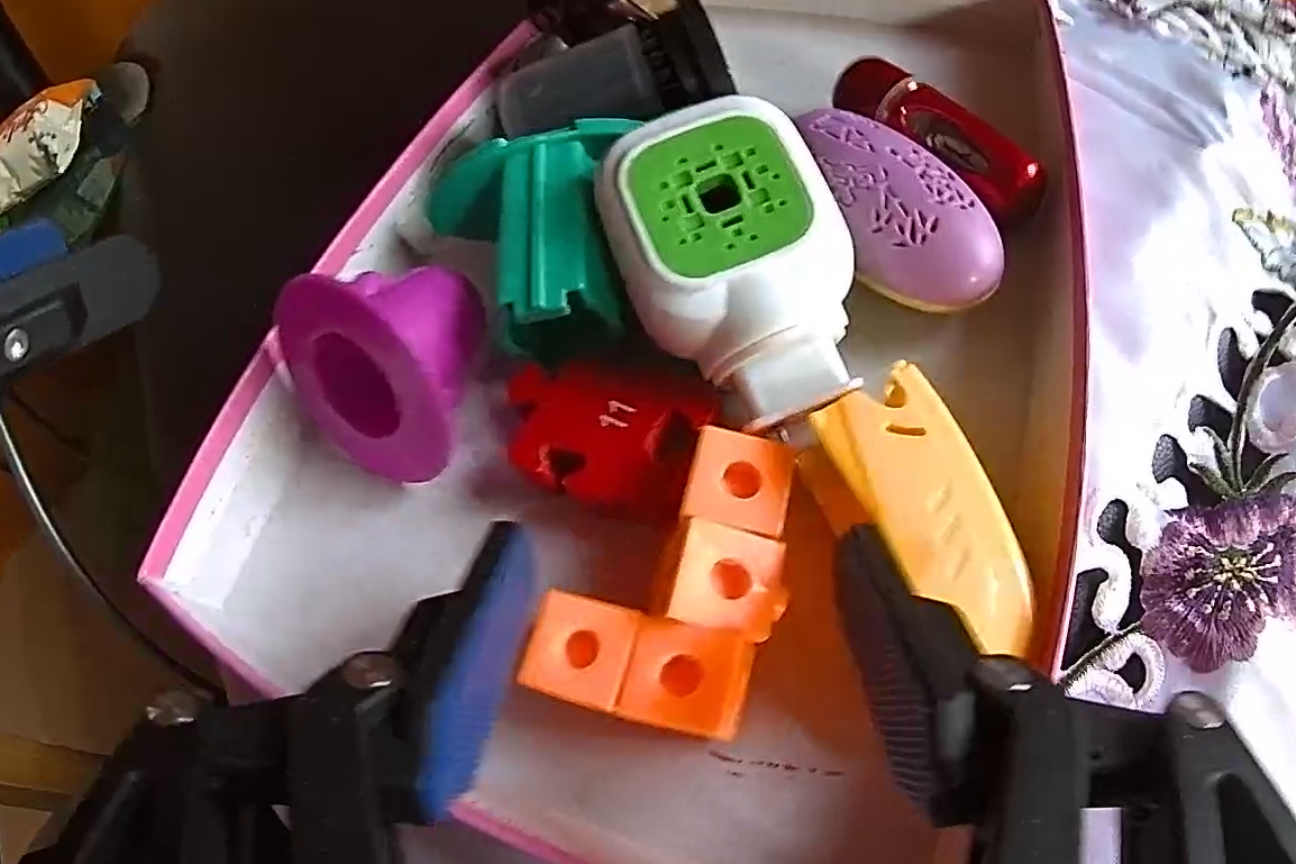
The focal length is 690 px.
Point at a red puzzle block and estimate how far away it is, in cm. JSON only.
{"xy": [609, 430], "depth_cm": 14.7}
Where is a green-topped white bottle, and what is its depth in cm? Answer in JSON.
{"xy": [726, 235], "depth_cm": 14.0}
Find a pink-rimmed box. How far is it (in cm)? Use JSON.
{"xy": [1064, 200], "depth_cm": 15.6}
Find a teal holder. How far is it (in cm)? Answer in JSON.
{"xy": [530, 235], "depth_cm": 15.6}
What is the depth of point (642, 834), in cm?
11.3
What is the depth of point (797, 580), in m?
0.14
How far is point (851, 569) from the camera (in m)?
0.10
